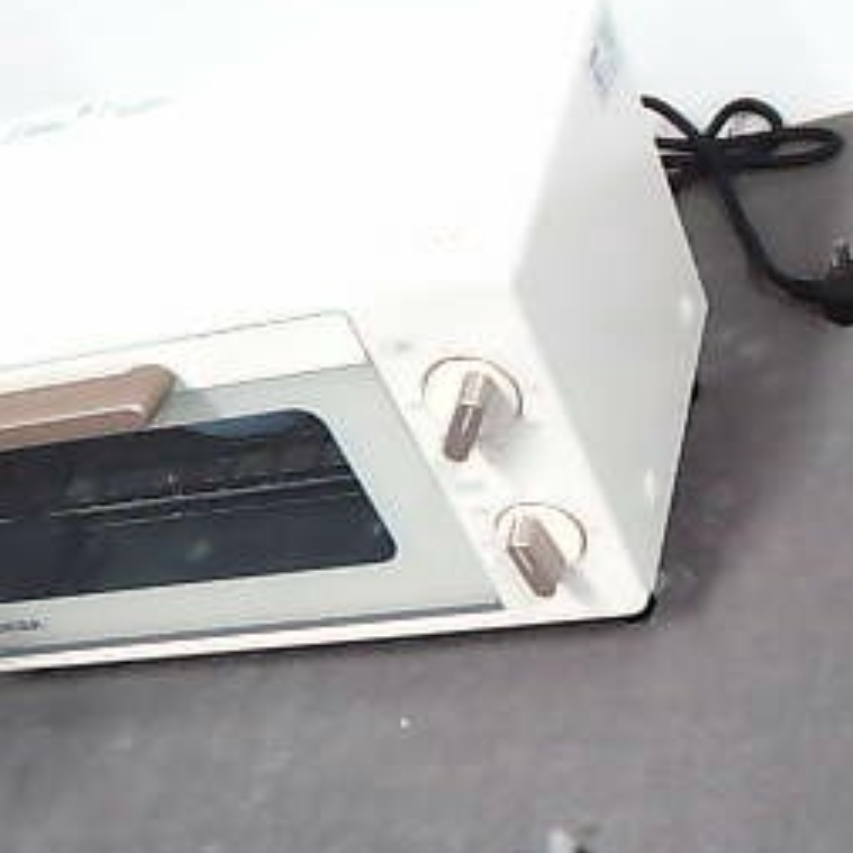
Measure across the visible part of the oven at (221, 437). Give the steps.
Real span ≈ 25.1 cm
Opposite edges: (189, 96), (241, 650)
Apparent span = sqrt((241 - 189)^2 + (650 - 96)^2) = 556 px
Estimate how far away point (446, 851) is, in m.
0.62
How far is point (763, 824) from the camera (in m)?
0.58
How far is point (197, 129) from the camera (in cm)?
66.7
